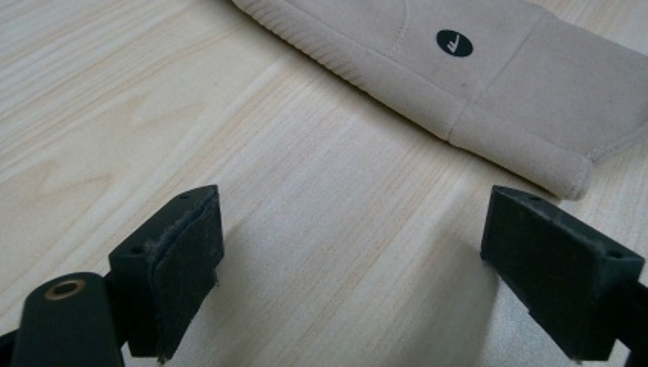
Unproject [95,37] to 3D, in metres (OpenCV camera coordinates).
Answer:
(-0.104, -0.067, 0.150)

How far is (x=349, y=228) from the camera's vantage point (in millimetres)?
109

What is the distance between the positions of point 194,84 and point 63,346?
4.37 inches

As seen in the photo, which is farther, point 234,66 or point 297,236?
point 234,66

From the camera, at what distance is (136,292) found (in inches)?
2.41

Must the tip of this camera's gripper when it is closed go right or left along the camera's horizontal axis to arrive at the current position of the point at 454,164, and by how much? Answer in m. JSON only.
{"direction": "right", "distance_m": 0.038}

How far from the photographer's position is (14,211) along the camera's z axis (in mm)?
110

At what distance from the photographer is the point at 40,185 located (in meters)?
0.115

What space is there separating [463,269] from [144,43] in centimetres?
16.0

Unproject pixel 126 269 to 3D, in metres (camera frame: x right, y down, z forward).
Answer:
(-0.036, 0.016, 0.060)

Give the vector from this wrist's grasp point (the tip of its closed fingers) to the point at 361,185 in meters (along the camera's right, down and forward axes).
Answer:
(0.003, -0.007, 0.003)

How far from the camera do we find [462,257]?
4.12 inches

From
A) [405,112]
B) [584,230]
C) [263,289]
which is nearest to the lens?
[584,230]

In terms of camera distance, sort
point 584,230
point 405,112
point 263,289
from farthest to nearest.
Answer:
point 405,112 > point 263,289 > point 584,230

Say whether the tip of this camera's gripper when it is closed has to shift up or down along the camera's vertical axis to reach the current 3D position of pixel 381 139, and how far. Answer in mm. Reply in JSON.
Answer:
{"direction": "up", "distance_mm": 24}

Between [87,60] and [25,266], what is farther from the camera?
[87,60]

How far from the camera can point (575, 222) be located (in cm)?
6.9

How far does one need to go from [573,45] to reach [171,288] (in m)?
0.168

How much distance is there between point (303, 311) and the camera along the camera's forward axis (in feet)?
0.319

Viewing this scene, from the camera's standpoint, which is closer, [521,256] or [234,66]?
[521,256]

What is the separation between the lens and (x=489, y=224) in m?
0.088

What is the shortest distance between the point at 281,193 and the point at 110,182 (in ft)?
0.199

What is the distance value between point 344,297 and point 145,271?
0.189 feet

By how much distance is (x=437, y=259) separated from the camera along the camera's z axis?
104 mm

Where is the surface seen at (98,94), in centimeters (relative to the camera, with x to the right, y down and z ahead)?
(-9.2, -3.7, 13.4)

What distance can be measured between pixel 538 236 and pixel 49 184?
5.92 inches

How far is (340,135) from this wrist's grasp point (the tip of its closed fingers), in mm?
29
